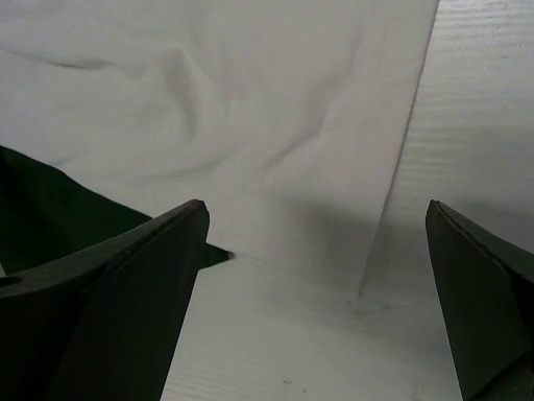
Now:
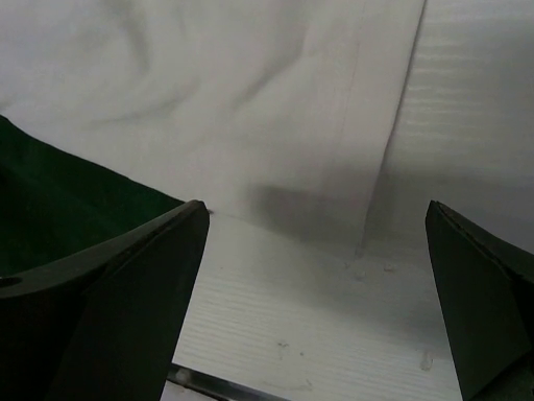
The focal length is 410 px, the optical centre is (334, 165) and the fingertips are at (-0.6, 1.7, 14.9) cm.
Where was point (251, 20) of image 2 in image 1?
[284, 103]
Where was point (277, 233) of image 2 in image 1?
[291, 274]
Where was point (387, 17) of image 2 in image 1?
[387, 105]
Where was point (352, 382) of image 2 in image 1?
out of view
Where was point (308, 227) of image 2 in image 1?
[318, 266]
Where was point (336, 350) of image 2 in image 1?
[336, 385]
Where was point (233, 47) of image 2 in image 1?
[267, 122]
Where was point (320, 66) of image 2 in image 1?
[335, 139]
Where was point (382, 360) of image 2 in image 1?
[377, 393]
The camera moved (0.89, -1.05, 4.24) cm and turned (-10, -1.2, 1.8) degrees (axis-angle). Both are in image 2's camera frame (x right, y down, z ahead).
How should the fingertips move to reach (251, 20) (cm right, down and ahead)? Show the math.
Match in image 1: (284, 103)
Lens distortion: small
Without the rotation = (284, 103) rotated by (10, 1.2, -1.8) degrees = (288, 29)
Shift in x = 288 − 251 = 37 px
Pixels from centre = 288 − 334 = -46 px
Depth = (focal length × move right − pixels from centre × move ahead) / shift = (410 × 0.89 − (-46) × 4.24) / 37 = (364.9 − (-195.04)) / 37 = 559.94 / 37 = 15.1 cm
Right of the camera = (x − centre x) × depth / focal length = (251 − 334) × 15.1 / 410 = -3.1 cm
Down from the camera = (y − centre y) × depth / focal length = (20 − 165) × 15.1 / 410 = -5.3 cm
Offset = (right, down, depth) − fingertips = (-3.1, -5.3, 15.1) − (-0.6, 1.7, 14.9) = (-2.5, -7.0, 0.2) cm
Between the fingers? no
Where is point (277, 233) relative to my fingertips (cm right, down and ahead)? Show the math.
Match in image 1: (291, 274)
Lens distortion: small
Without the rotation = (291, 274) rotated by (10, 1.2, -1.8) degrees = (303, 201)
Shift in y = 201 − 233 = -32 px
Pixels from centre = 201 − 165 = 36 px
Depth = (focal length × move down − pixels from centre × move ahead) / shift = (410 × (-1.05) − 36 × 4.24) / (-32) = (-430.5 − 152.64) / (-32) = -583.14 / (-32) = 18.2 cm
Right of the camera = (x − centre x) × depth / focal length = (277 − 334) × 18.2 / 410 = -2.5 cm
Down from the camera = (y − centre y) × depth / focal length = (233 − 165) × 18.2 / 410 = 3.0 cm
Offset = (right, down, depth) − fingertips = (-2.5, 3.0, 18.2) − (-0.6, 1.7, 14.9) = (-1.9, 1.3, 3.3) cm
Between the fingers? no
